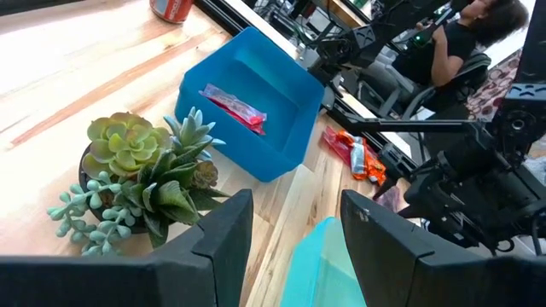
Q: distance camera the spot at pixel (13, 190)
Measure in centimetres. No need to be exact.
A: 23 cm
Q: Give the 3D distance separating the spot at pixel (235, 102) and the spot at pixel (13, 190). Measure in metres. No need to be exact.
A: 0.29 m
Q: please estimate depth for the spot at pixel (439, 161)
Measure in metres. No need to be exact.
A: 0.44 m
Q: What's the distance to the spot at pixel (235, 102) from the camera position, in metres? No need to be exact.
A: 0.44 m
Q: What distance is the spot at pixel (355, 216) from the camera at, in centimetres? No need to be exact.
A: 9 cm
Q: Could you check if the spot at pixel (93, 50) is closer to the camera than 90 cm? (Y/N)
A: Y
